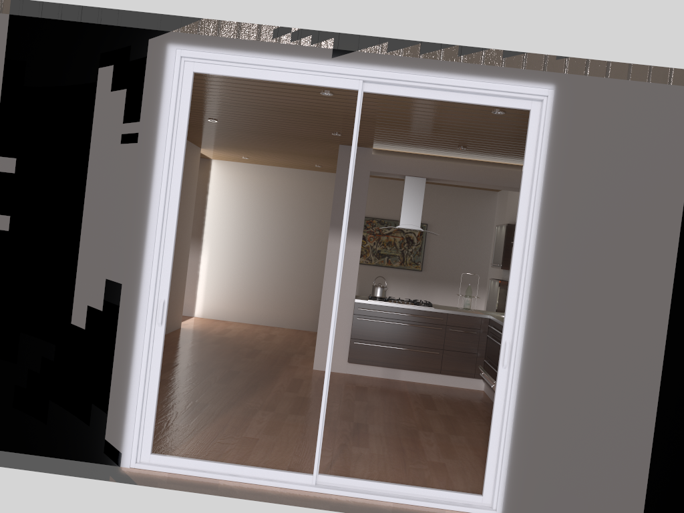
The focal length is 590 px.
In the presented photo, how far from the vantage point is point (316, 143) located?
23.6 ft

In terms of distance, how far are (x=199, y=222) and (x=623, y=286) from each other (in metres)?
7.76

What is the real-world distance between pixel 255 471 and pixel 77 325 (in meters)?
1.43

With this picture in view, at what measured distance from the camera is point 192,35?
3.61m

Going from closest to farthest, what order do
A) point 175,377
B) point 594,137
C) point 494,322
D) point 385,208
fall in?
1. point 594,137
2. point 175,377
3. point 494,322
4. point 385,208

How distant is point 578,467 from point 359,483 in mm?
1329

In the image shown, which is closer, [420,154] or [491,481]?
[491,481]

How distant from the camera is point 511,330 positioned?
3629mm

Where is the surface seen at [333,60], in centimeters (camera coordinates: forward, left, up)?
(358, 5, 119)

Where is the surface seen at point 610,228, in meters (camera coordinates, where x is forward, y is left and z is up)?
(3.54, -1.61, 0.17)

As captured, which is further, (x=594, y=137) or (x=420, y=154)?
(x=420, y=154)

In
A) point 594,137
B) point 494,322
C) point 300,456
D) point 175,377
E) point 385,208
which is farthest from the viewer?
point 385,208

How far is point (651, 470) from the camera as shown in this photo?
3.56 meters

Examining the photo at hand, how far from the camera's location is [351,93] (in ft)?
15.1

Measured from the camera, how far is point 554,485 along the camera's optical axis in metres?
3.58

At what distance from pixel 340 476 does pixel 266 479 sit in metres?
0.46

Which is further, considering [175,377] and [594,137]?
[175,377]

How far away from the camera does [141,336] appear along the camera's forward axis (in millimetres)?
3656

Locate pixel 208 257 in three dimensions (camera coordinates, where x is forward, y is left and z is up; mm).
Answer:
(10084, 2269, -17)

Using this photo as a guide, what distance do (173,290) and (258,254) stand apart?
205 cm

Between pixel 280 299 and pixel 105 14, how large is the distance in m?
6.80

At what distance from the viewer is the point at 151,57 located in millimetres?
3623

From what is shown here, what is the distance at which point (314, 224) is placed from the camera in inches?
394
